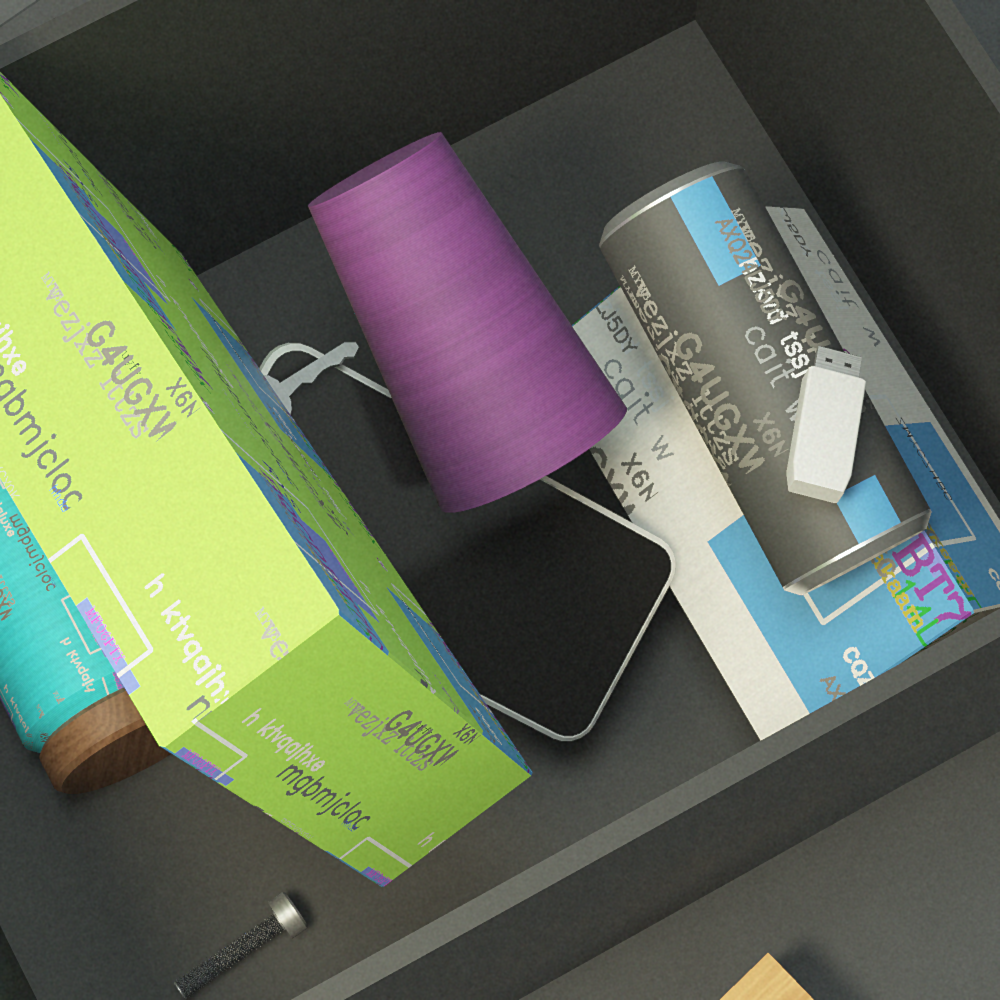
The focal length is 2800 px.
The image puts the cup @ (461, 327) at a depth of 86.1cm.
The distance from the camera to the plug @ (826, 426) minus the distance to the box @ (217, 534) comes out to 14.5cm.
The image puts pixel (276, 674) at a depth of 69.6cm.
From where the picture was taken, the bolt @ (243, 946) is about 96.5cm away.
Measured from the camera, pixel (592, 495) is 102.0cm away.
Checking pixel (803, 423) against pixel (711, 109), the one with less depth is pixel (803, 423).
